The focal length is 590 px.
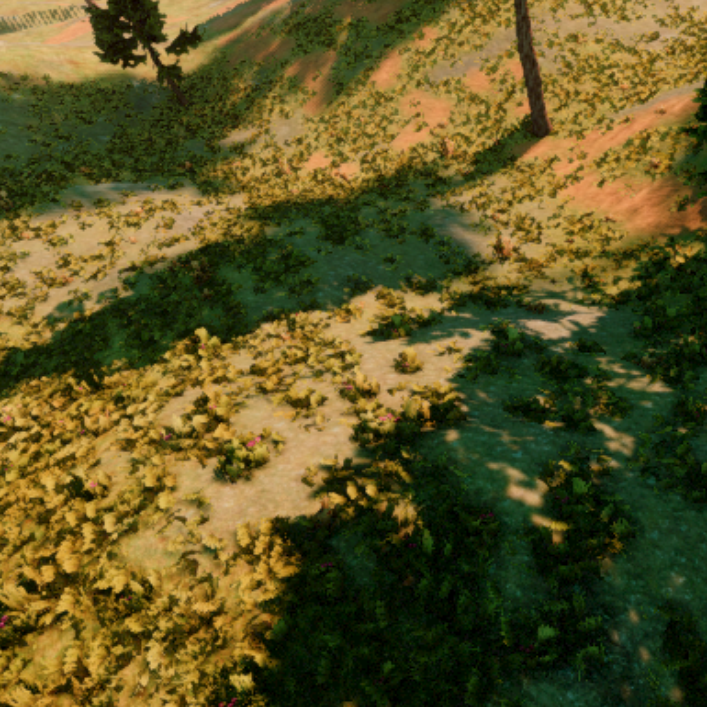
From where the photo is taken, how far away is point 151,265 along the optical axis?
18.6 metres

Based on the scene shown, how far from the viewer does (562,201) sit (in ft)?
66.2

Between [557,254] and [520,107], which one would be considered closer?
[557,254]

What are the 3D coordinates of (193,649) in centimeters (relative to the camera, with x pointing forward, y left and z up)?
(655, 157, -301)

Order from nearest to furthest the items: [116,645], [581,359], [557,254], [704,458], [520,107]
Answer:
1. [116,645]
2. [704,458]
3. [581,359]
4. [557,254]
5. [520,107]

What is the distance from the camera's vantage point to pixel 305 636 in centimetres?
656

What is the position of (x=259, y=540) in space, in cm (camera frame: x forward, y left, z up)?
(731, 104, -218)

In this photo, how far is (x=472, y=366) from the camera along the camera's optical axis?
11.2m

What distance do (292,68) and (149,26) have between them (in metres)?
7.01

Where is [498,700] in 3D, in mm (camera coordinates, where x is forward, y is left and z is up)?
(6012, -1502, -3479)

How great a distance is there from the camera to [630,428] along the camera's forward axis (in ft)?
30.2

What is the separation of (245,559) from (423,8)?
30523 mm

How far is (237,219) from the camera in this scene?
21313mm

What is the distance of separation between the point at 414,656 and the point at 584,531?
267 cm

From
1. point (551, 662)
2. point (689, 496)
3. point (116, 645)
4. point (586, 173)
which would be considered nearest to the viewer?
point (551, 662)

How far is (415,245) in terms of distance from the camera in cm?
1810

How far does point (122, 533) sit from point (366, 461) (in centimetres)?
311

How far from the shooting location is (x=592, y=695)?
243 inches

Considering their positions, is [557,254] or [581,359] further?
[557,254]

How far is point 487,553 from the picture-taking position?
23.1 feet

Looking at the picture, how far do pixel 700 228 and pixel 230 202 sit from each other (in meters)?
17.3

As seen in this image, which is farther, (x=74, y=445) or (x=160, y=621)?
(x=74, y=445)

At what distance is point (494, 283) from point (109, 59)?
80.0 ft
